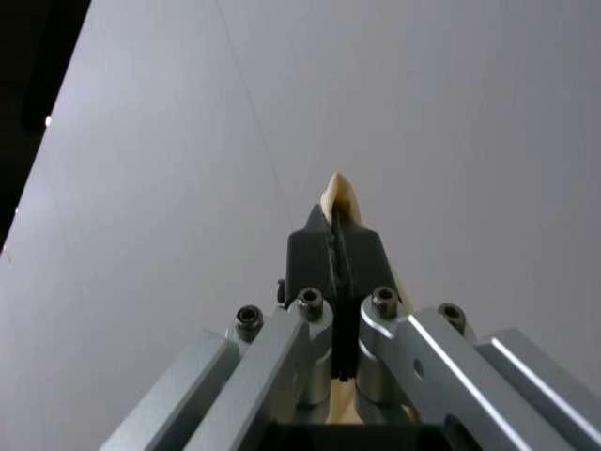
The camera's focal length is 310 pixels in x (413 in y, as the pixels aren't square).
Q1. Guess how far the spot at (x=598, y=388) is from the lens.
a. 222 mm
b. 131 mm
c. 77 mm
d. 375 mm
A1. d. 375 mm

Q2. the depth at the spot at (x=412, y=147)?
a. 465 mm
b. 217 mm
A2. a. 465 mm

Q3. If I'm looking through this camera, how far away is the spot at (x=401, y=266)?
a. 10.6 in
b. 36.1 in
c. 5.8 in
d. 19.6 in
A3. d. 19.6 in

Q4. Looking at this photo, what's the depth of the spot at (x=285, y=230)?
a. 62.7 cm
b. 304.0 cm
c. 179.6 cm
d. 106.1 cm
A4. a. 62.7 cm

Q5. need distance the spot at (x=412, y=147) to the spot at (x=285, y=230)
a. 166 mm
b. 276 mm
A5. b. 276 mm

